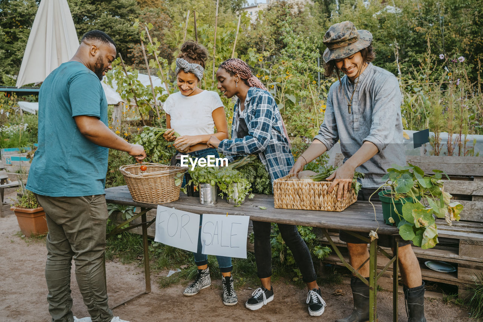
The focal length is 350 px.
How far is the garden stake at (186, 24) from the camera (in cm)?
427.5
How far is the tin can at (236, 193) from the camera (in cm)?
221.5
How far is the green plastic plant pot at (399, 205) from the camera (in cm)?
165.8
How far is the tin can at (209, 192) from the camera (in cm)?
227.9
